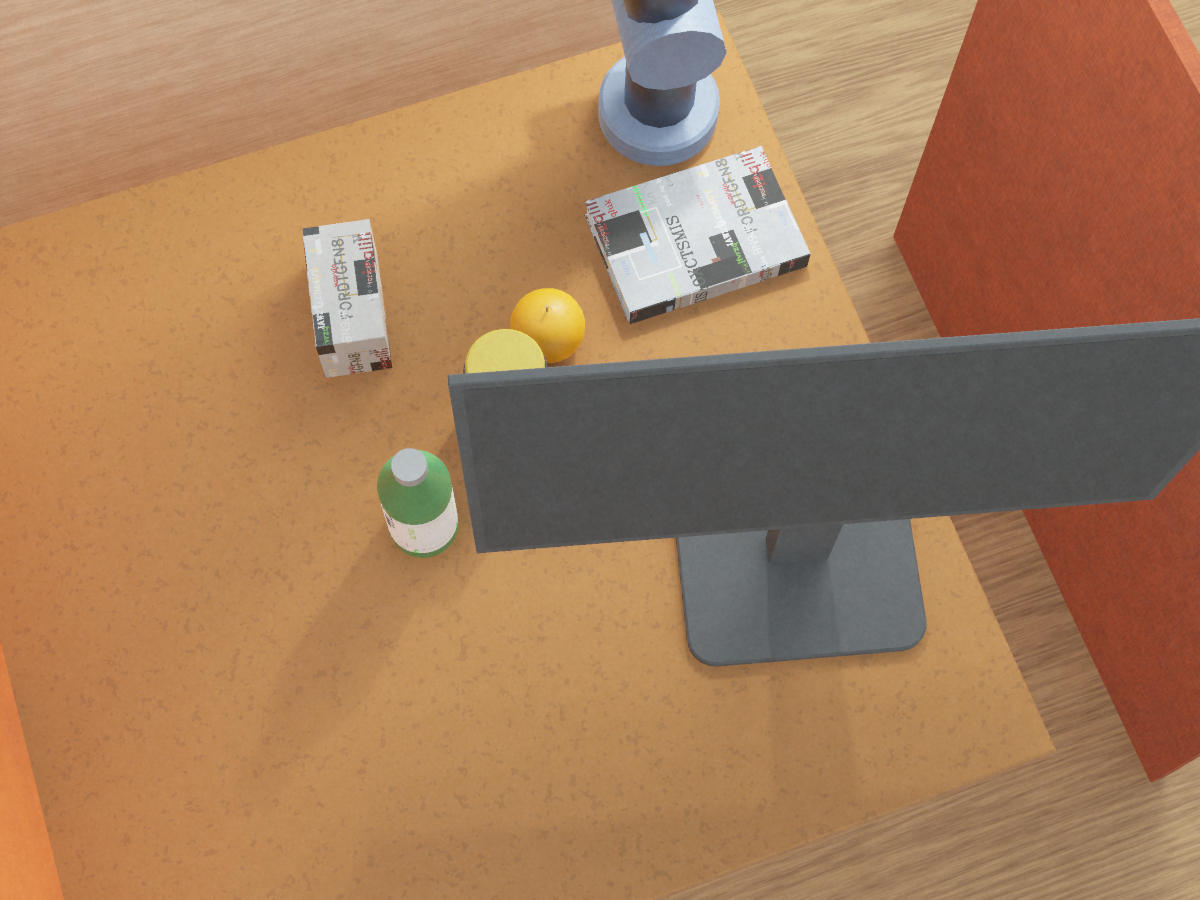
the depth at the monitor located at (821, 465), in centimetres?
135 centimetres
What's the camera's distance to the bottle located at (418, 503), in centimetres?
151 centimetres
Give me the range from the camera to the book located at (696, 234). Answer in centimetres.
172 centimetres
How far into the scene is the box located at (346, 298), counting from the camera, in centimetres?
164 centimetres
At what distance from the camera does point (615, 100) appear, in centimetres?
177 centimetres
